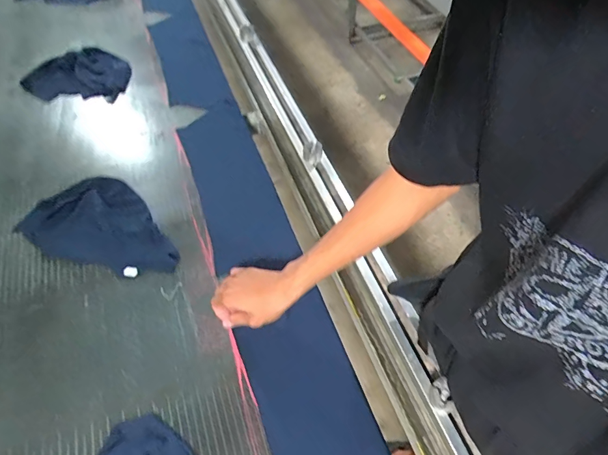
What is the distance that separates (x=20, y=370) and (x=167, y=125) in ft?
1.838

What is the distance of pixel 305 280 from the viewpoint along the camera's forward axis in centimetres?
54.9

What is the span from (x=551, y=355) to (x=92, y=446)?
0.545m

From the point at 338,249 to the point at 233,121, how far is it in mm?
588

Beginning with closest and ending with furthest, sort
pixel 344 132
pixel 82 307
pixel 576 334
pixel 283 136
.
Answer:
1. pixel 576 334
2. pixel 82 307
3. pixel 283 136
4. pixel 344 132

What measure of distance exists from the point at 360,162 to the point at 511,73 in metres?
1.717

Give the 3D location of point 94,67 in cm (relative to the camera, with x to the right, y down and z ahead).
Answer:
(-49.0, -37.4, 98.1)

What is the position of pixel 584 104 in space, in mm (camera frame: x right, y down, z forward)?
(166, -72, 232)

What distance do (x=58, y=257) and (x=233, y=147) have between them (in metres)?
0.464

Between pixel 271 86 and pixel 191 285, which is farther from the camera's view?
pixel 271 86

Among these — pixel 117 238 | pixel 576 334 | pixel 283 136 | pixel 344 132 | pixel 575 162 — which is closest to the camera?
pixel 575 162

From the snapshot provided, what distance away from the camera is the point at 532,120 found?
0.900ft

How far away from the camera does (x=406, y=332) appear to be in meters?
0.586

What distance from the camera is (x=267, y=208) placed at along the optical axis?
3.549ft

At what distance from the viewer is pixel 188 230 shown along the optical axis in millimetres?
742

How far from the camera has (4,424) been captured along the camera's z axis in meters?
0.542

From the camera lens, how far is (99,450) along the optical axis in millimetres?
514

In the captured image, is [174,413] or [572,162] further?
[174,413]

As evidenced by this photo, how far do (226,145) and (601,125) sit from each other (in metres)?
0.846

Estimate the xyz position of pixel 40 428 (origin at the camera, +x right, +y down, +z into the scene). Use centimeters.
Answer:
(-34.6, 26.5, 53.7)

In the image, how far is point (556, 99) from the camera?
25.1 cm

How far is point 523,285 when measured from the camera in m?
0.286

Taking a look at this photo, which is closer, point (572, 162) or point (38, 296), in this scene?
point (572, 162)
